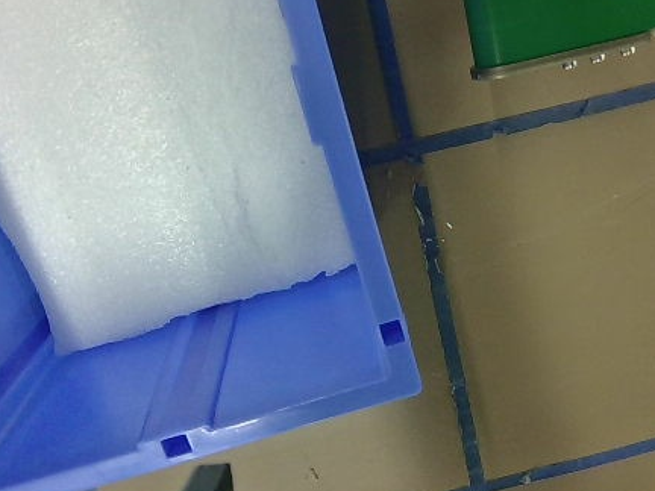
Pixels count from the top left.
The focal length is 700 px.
In this picture, how far from the camera is the spot at (149,314), in inches? Use a full sentence. Answer: Along the camera's viewing axis, the spot at (149,314) is 15.0 inches out.
In this picture, how far from the camera is the spot at (620,294), in inches? Use a full sentence. Answer: Along the camera's viewing axis, the spot at (620,294) is 16.7 inches out.
In this picture, how far from the camera is the spot at (170,29), in inches? Use a full sentence. Answer: Along the camera's viewing axis, the spot at (170,29) is 13.2 inches out.
In this picture, how far from the camera is the spot at (614,464), in inches? Use a full sentence. Answer: Along the camera's viewing axis, the spot at (614,464) is 18.4 inches out.
In this picture, how far from the camera is the spot at (334,268), in inches? Use a full sentence. Answer: Along the camera's viewing axis, the spot at (334,268) is 14.9 inches out.
